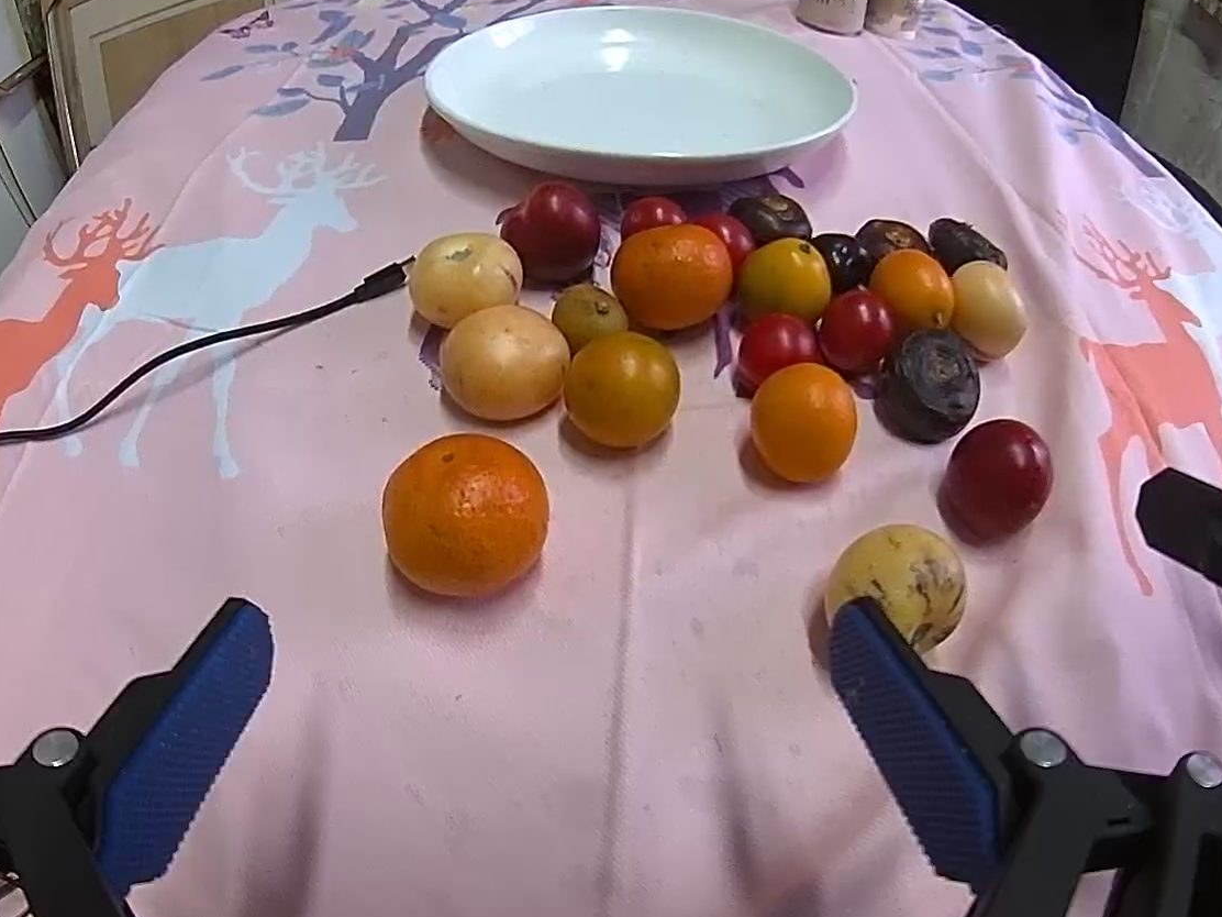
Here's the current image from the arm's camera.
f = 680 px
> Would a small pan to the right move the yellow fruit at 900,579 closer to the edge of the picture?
No.
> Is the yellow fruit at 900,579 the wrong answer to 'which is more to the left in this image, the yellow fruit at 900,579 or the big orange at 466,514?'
Yes.
